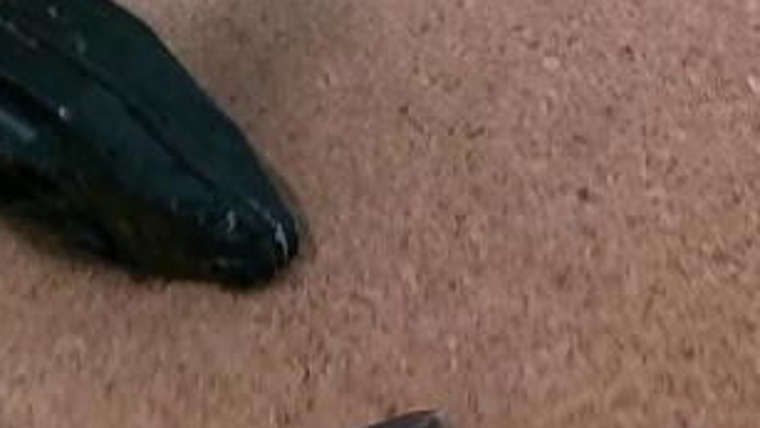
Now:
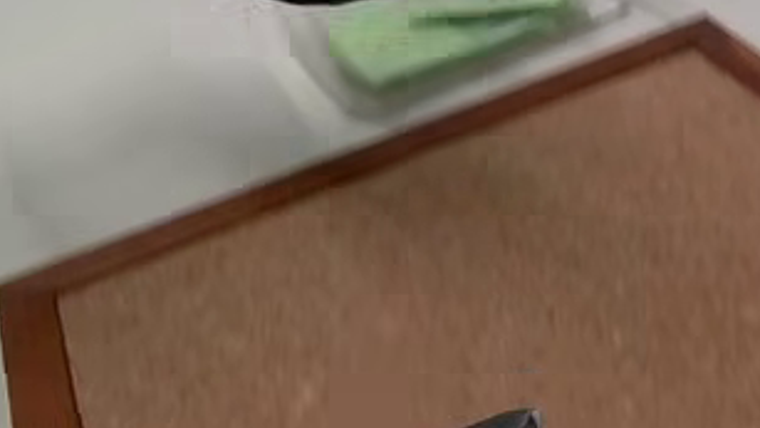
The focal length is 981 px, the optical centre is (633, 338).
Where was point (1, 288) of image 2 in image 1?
out of view
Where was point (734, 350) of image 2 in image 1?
out of view
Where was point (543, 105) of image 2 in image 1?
out of view
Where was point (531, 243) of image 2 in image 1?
out of view
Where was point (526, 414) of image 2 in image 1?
on the gripper
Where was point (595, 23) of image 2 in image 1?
out of view
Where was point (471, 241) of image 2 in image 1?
out of view
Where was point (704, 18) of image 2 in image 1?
out of view
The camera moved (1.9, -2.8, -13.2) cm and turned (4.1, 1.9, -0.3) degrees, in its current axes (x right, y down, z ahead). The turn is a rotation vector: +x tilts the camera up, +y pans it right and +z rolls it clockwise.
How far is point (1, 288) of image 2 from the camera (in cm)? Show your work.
Match in image 1: out of view, so can't triangulate
Estimated depth ~ 32.9 cm
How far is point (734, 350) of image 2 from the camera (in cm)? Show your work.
Match in image 1: out of view, so can't triangulate
Estimated depth ~ 28.3 cm
